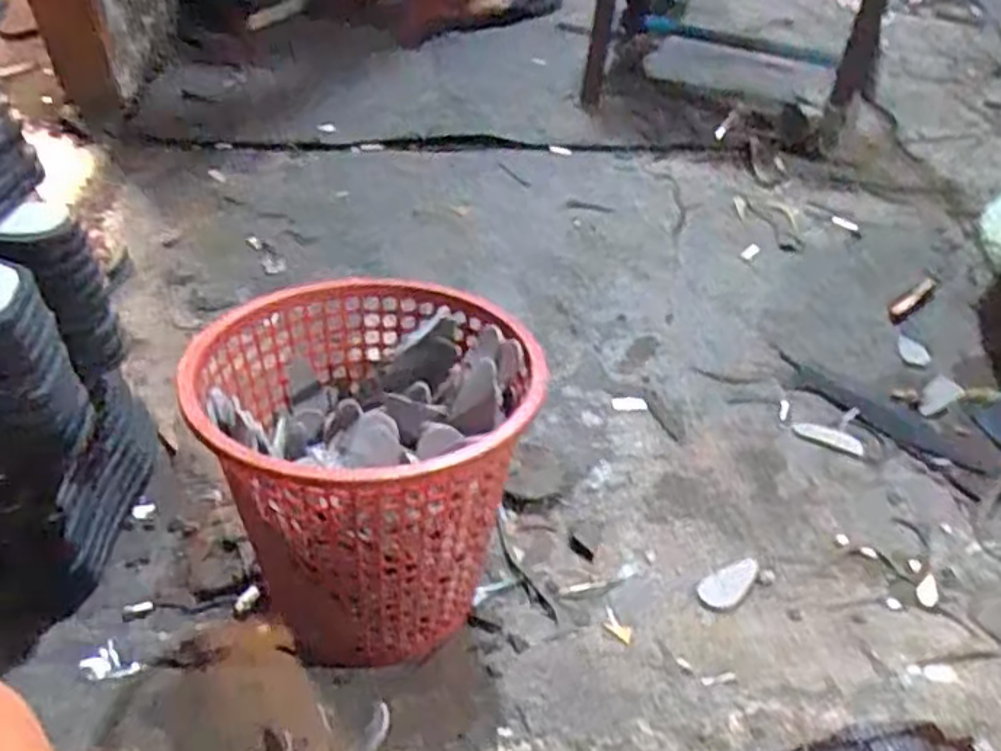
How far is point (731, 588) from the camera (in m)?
0.77
